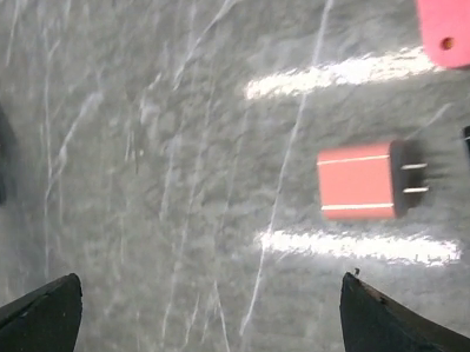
Operator: Cropping away the half of the image without the pink adapter, which half would be kept, left or right?
Robot: right
Operator: Suppose the arm on whichever side of the frame is closer handles the pink adapter. Is that the left-side arm?
Robot: no
